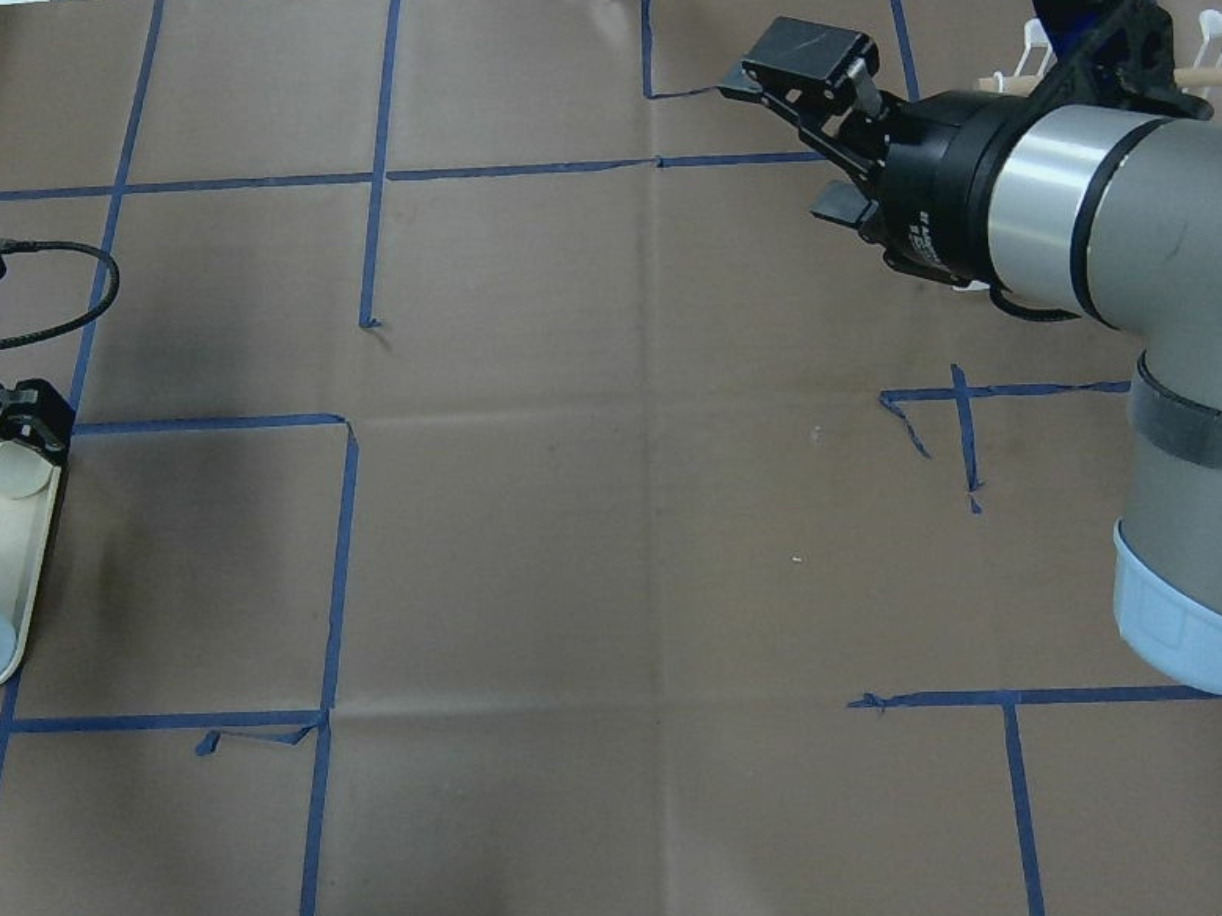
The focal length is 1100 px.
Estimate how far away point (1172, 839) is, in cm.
73.6
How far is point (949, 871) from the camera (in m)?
0.74
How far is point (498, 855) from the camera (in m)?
0.75
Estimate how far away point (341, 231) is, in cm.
97.6
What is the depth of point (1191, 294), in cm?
34.7
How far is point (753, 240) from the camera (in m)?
0.94
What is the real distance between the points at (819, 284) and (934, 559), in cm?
24.9
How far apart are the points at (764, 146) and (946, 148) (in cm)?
57.6
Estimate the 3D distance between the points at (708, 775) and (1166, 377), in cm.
49.5
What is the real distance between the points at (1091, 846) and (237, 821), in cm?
58.7
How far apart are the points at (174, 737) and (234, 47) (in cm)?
66.2
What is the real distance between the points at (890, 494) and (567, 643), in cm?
27.2
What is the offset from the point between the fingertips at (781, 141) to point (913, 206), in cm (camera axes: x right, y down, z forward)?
3.6, 5.8, -12.6
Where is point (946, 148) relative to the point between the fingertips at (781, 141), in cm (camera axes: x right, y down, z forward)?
4.5, 3.8, -13.8
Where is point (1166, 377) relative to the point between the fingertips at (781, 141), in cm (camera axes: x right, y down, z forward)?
10.0, 13.0, -20.2
